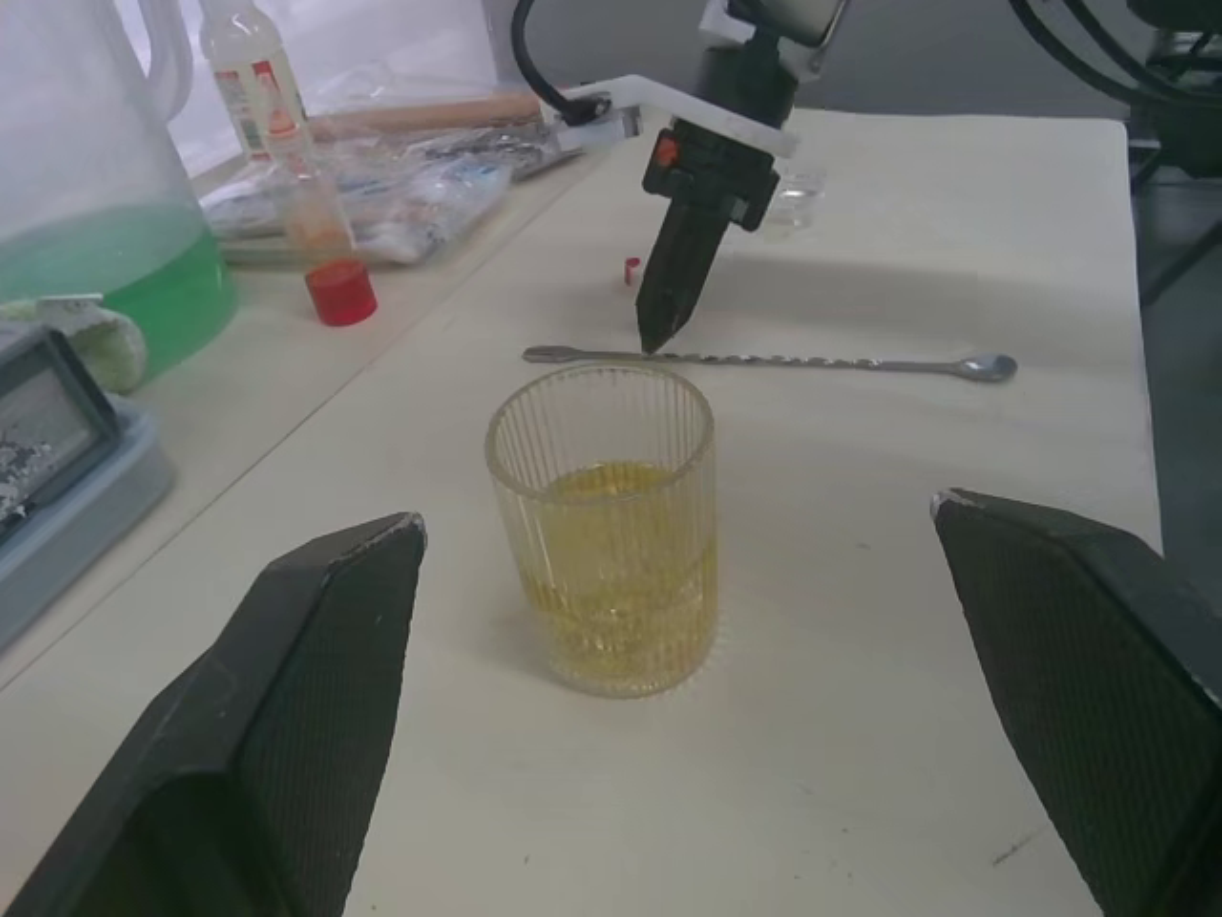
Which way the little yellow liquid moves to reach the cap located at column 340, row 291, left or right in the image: left.
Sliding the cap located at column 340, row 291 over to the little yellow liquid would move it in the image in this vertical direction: down.
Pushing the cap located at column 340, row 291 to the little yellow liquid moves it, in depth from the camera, closer
